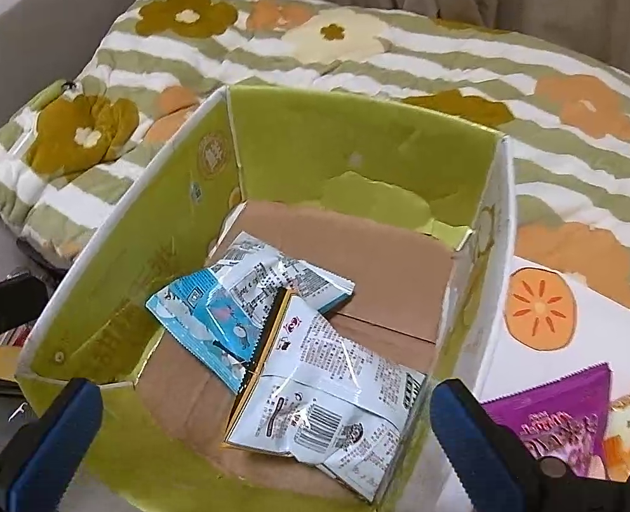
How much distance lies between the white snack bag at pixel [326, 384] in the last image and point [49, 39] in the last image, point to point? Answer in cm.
119.2 cm or so.
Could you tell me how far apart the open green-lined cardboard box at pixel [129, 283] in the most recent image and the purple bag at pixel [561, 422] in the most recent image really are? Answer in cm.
I'd say 31.7 cm.
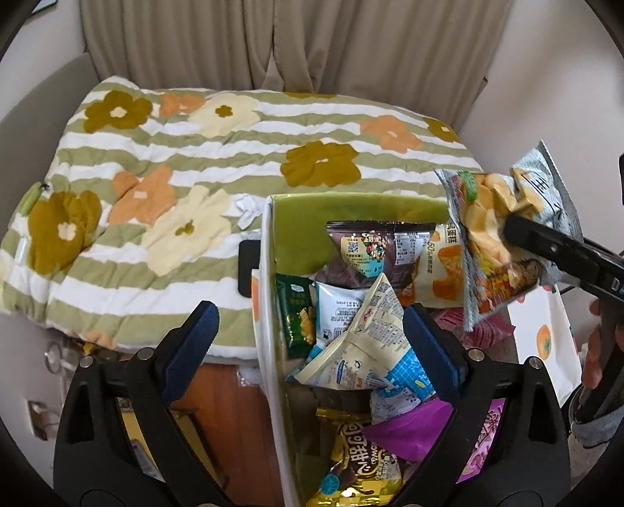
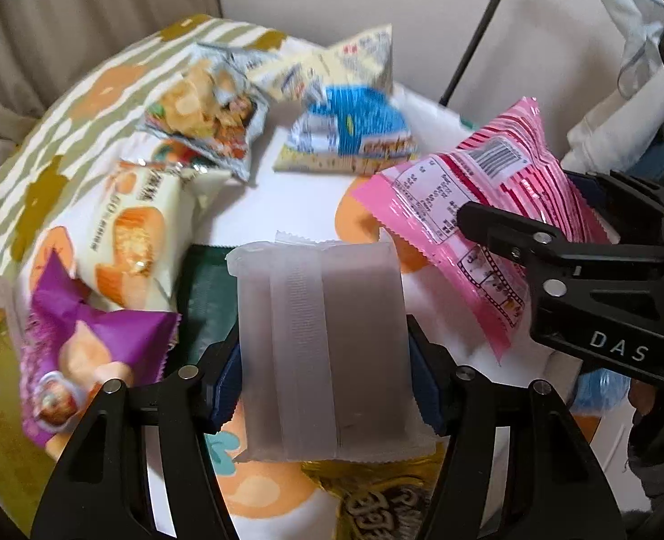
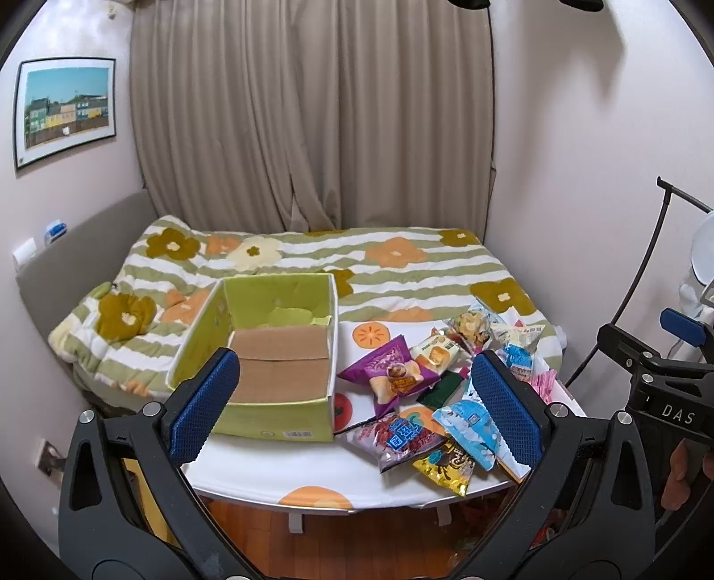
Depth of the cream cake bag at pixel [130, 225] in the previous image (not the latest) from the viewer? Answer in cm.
12.9 cm.
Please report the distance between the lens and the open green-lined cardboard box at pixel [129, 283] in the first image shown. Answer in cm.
Its depth is about 27.2 cm.
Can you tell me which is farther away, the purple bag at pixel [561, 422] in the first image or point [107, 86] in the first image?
It would be point [107, 86] in the first image.
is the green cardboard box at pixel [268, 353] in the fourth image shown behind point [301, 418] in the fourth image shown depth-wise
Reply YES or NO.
YES
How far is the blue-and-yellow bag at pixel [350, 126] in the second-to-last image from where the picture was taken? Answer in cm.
It's 14.7 cm away.
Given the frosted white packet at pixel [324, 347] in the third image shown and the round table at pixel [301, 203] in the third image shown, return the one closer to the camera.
Closer: the frosted white packet
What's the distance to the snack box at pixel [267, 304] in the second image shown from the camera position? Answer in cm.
16.5 cm or so.
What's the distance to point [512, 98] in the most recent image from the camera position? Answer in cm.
Maybe 102.1 cm.
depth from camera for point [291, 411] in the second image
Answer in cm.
The depth is 21.1 cm.
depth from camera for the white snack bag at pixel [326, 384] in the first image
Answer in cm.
Its depth is about 22.4 cm.
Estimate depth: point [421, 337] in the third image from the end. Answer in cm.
Around 8.7 cm.
